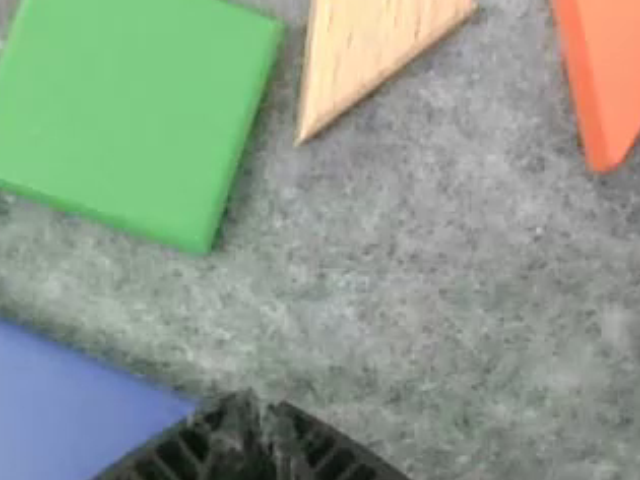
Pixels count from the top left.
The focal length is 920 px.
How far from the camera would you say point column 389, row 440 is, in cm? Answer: Looks like 13.8 centimetres.
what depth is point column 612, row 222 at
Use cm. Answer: I'd say 14.9 centimetres.
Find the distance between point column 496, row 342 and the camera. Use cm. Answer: It's 14.3 centimetres away.
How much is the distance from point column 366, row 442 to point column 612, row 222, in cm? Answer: Estimated: 5.3 centimetres.
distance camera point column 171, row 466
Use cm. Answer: It's about 11.2 centimetres away.
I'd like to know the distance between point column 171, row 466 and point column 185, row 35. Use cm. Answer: Approximately 5.9 centimetres.
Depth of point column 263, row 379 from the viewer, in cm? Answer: 13.7 centimetres from the camera.
